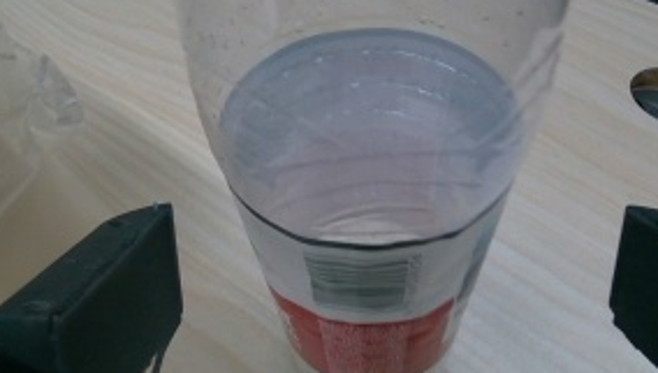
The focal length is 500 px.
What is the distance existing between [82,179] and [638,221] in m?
0.25

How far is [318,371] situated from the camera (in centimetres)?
16.3

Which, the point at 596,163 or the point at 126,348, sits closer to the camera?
the point at 126,348

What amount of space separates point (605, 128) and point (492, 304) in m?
0.13

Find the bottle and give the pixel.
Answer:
(369, 193)

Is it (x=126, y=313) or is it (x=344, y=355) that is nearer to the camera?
(x=126, y=313)

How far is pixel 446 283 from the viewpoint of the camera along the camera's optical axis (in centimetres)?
11.1

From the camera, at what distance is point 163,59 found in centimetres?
31.3

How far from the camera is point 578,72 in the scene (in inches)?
11.59

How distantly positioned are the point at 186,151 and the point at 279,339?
11.5 centimetres

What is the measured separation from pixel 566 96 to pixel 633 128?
40mm

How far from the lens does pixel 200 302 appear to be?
0.22 meters

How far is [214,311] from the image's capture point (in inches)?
8.48

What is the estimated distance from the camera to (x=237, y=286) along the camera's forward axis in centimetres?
22.2

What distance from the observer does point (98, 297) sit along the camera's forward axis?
2.69 inches

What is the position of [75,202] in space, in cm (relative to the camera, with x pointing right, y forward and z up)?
(-12.5, 25.2, -0.8)

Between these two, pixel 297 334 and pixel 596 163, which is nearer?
pixel 297 334

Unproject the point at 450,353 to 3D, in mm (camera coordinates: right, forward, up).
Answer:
(49, 201, -68)
